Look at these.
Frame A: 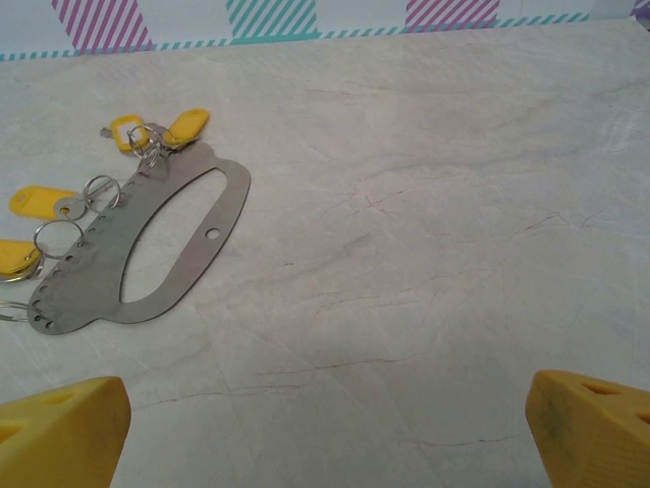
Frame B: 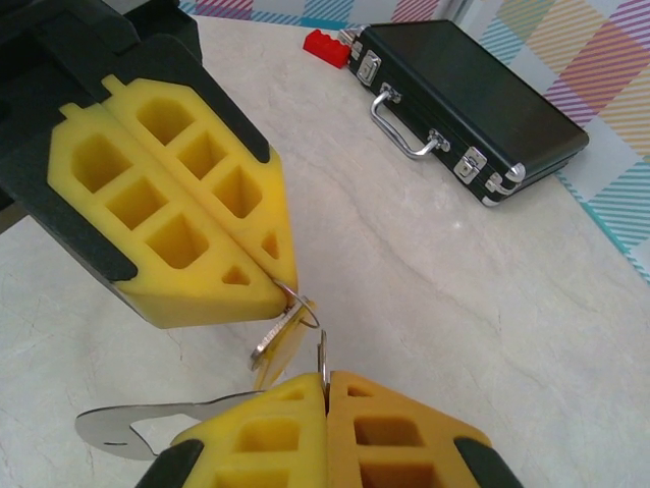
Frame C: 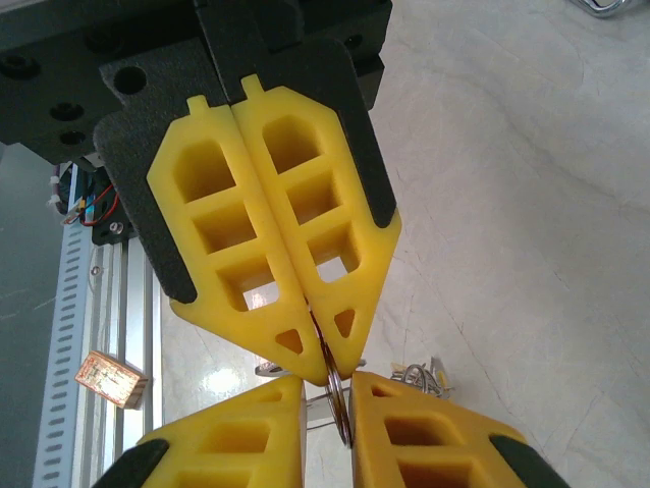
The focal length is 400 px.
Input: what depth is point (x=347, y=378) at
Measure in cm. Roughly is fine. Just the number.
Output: 9
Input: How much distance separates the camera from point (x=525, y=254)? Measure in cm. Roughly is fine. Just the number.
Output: 30
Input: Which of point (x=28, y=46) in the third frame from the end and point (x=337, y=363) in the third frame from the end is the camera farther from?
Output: point (x=28, y=46) in the third frame from the end
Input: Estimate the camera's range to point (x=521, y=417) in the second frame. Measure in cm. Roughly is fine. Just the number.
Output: 34
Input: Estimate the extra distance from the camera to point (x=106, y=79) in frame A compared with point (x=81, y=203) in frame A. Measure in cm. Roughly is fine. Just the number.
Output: 11
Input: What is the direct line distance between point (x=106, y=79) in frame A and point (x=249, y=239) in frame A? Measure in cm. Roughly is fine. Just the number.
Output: 25
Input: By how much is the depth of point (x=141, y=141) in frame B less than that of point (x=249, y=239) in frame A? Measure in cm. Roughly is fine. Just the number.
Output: 13
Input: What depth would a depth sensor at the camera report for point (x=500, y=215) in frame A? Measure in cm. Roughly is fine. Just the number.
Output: 22
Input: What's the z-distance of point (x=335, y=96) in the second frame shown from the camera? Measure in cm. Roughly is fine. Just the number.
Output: 53
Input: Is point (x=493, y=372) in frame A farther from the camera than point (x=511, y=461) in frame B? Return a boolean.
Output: False
